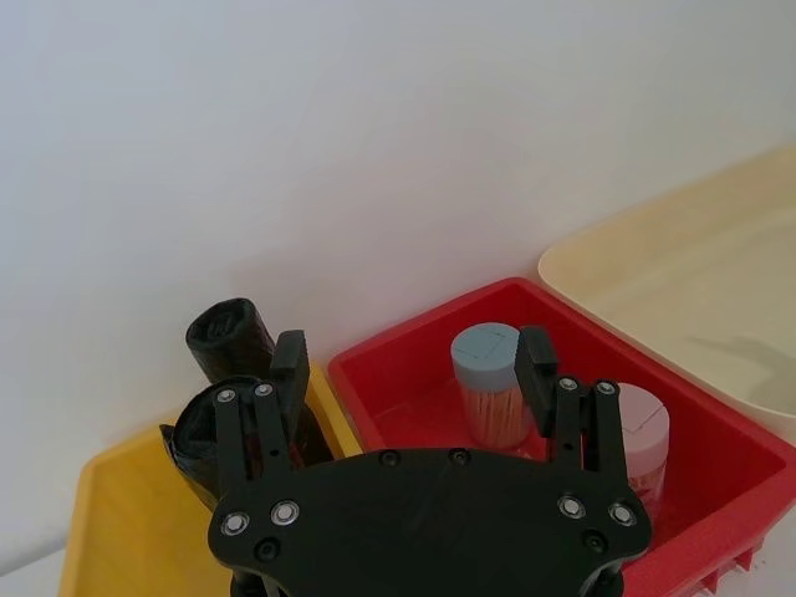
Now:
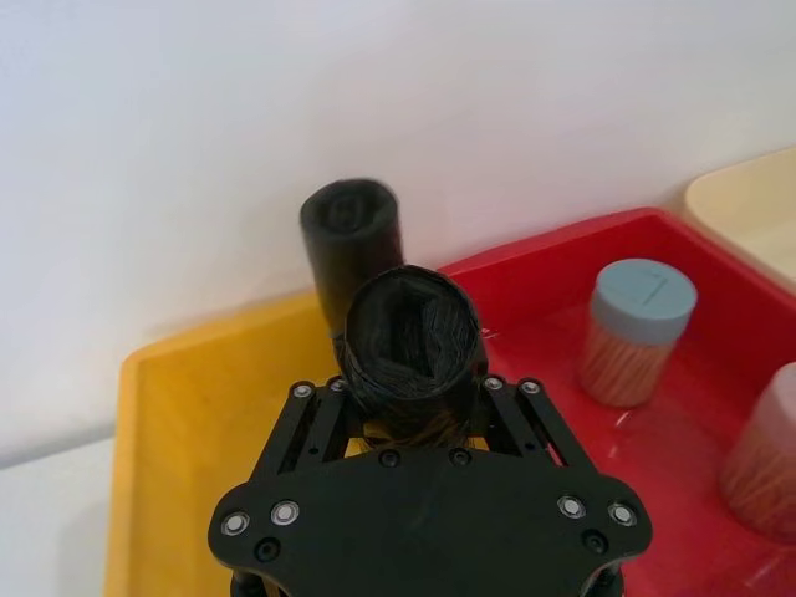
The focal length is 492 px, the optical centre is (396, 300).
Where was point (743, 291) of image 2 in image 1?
[579, 337]
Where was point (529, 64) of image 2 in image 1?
[367, 192]
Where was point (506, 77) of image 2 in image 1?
[351, 205]
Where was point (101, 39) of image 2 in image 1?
[40, 232]
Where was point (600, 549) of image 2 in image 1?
on the gripper
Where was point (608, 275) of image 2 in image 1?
[460, 340]
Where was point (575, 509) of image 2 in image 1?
on the gripper
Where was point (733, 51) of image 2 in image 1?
[541, 153]
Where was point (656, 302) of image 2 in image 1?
[493, 357]
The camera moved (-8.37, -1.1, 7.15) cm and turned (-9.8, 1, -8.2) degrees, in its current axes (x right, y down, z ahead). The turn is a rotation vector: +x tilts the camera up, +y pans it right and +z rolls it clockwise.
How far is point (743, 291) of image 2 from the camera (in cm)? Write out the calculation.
In image 1: (579, 337)
Lens distortion: small
Corrected for the turn = (579, 337) rotated by (9.8, -1, 8.2) degrees = (568, 278)
Shift in x = 568 - 743 = -175 px
Pixels from centre = 568 - 396 = 172 px
Depth = (focal length * move right - pixels from centre * move ahead) / shift = (492 * (-8.37) - 172 * 7.15) / (-175) = (-4118.04 - 1229.8) / (-175) = -5347.84 / (-175) = 30.6 cm
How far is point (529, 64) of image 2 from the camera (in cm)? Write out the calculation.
In image 1: (367, 192)
Lens distortion: small
Corrected for the turn = (367, 192) rotated by (9.8, -1, 8.2) degrees = (379, 96)
Shift in x = 379 - 529 = -150 px
Pixels from centre = 379 - 396 = -17 px
Depth = (focal length * move right - pixels from centre * move ahead) / shift = (492 * (-8.37) - (-17) * 7.15) / (-150) = (-4118.04 - (-121.55)) / (-150) = -3996.49 / (-150) = 26.6 cm
